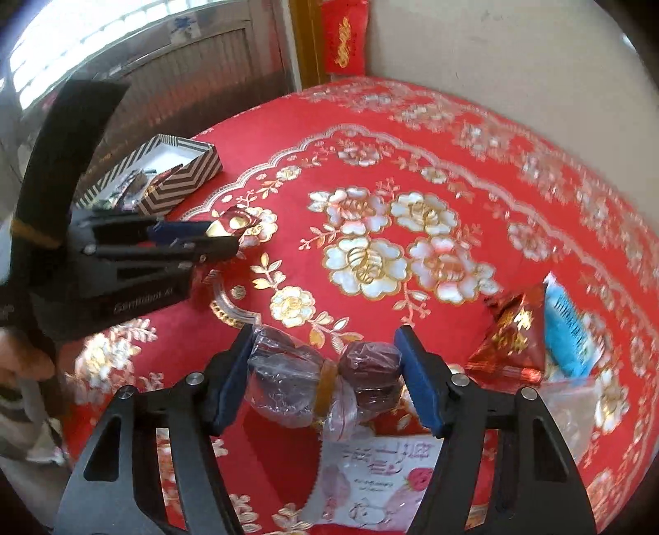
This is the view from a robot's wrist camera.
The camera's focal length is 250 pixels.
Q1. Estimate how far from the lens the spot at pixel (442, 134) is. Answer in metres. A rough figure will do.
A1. 0.29

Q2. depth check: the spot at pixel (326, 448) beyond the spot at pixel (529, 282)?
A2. no

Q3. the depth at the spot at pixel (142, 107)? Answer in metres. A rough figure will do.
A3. 0.39

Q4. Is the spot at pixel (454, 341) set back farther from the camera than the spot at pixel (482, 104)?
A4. no

